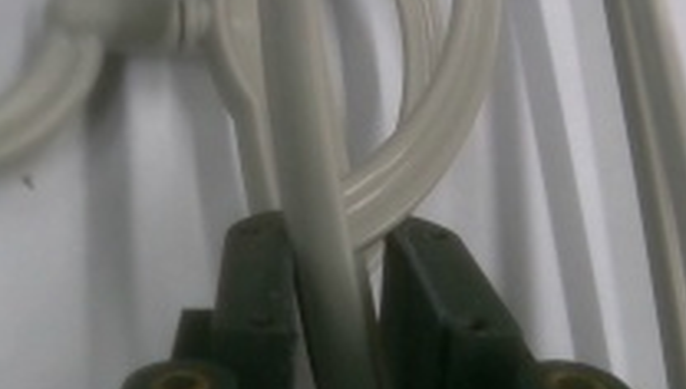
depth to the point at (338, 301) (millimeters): 88
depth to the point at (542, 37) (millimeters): 205
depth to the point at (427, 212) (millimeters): 171
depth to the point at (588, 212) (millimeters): 195
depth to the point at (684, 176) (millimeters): 213
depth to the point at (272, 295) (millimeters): 78
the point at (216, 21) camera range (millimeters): 135
